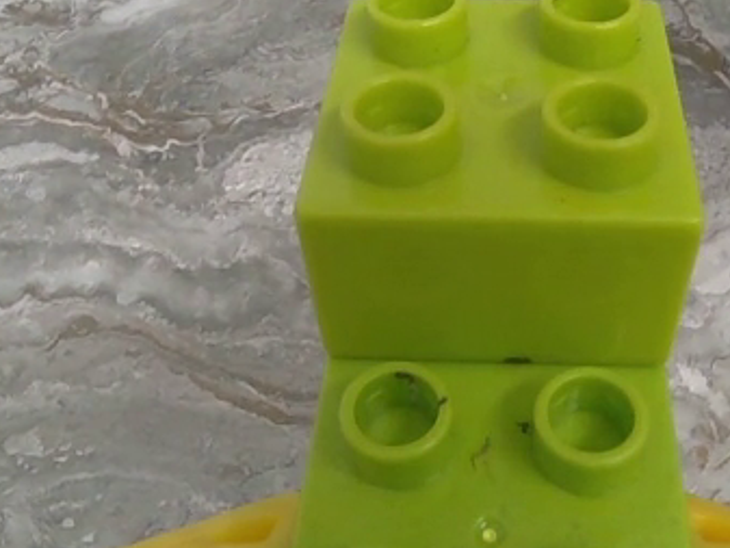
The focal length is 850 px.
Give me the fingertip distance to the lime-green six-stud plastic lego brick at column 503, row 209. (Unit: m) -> It measures 0.046 m.
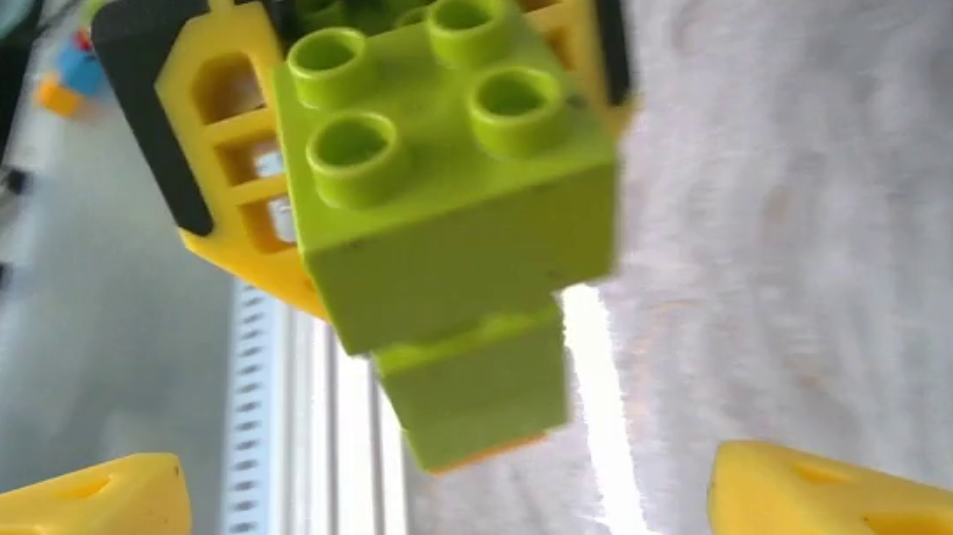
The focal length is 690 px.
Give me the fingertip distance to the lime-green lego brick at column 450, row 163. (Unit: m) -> It measures 0.047 m.
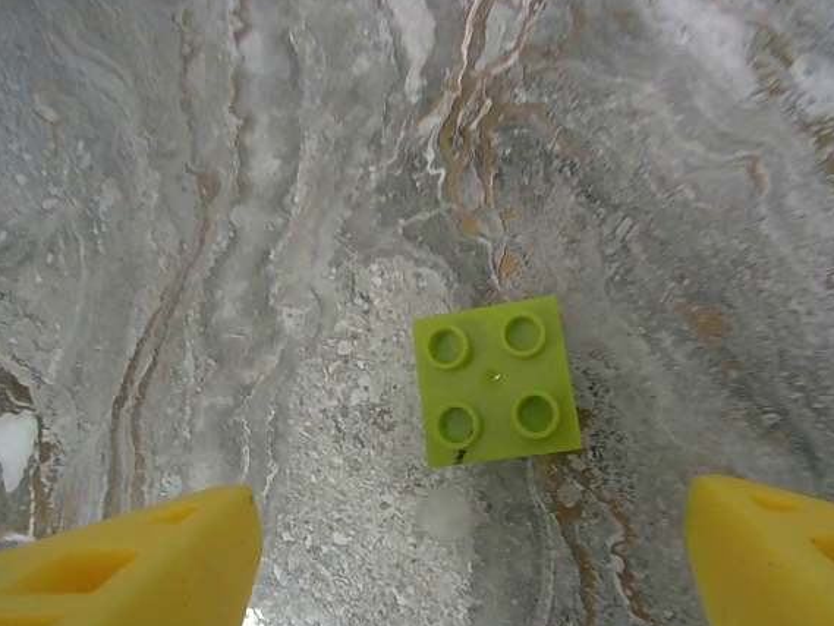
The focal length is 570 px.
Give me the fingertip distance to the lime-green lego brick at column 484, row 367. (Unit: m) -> It measures 0.032 m.
